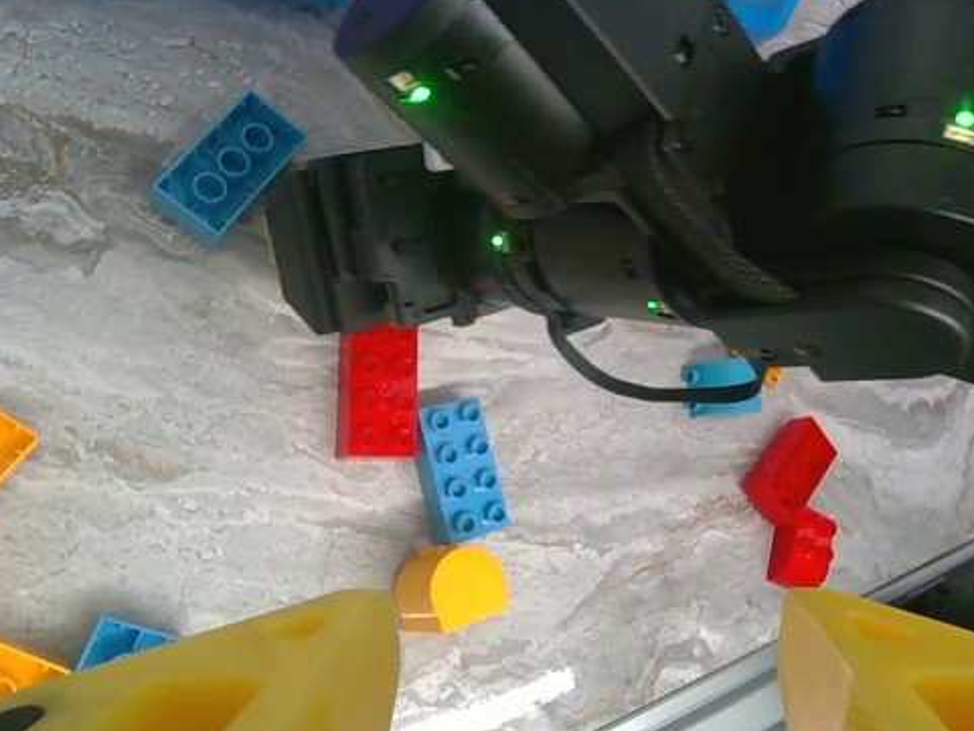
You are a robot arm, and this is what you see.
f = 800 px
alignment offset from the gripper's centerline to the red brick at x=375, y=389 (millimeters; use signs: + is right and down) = -93, 103
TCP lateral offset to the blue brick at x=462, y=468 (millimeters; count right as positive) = -57
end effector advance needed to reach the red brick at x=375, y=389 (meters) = 0.238
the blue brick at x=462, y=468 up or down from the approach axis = down
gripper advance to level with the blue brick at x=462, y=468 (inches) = 9.2
